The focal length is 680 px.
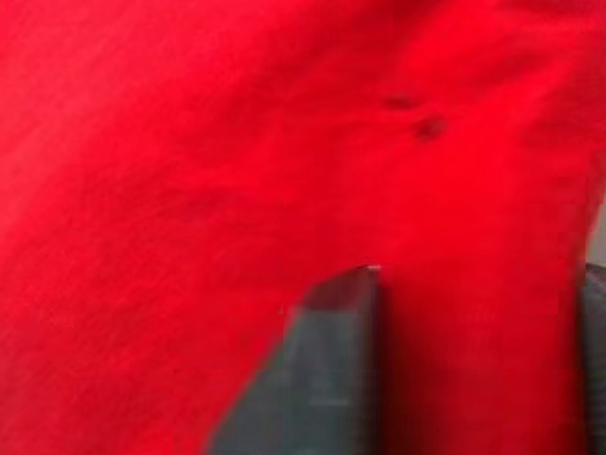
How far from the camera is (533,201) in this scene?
0.307 feet

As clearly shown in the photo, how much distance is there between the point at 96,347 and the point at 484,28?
79 millimetres

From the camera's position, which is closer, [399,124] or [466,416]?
[466,416]

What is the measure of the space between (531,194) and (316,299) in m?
0.037

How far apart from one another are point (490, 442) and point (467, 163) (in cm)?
4.3

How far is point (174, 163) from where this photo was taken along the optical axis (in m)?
0.116

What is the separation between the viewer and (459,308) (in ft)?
0.295

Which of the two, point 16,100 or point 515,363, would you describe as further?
point 16,100

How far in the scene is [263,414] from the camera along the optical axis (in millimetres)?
68

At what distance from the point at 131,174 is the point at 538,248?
0.219 feet

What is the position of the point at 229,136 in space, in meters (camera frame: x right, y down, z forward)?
(-0.012, -0.015, 0.118)

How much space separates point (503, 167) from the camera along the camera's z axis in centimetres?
9.8

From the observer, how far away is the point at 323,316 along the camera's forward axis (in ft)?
0.248

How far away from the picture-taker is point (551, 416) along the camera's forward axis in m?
0.079

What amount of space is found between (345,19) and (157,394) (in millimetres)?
70

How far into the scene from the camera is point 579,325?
83 mm

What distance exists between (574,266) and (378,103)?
0.046 metres

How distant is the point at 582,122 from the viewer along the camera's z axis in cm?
9.9

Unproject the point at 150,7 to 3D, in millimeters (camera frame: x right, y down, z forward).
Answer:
(-31, -45, 143)

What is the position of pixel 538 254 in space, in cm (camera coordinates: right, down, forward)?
(3.2, 0.4, 8.9)

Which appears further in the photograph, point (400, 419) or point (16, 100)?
point (16, 100)
